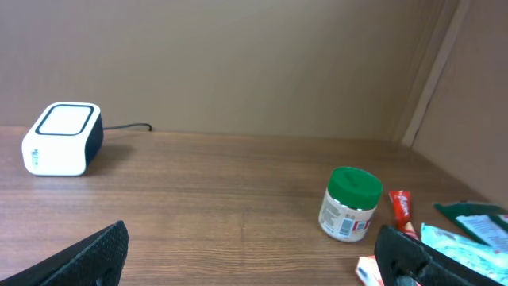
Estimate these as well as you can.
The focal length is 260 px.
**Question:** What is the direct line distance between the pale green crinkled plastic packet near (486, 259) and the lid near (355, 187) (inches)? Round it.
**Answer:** About 7 inches apart.

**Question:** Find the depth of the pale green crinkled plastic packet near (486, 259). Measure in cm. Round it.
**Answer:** 32 centimetres, roughly.

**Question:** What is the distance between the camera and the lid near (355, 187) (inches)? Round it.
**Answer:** 13 inches or so.

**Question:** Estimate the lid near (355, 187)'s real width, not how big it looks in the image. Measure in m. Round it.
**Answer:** Approximately 0.06 metres.

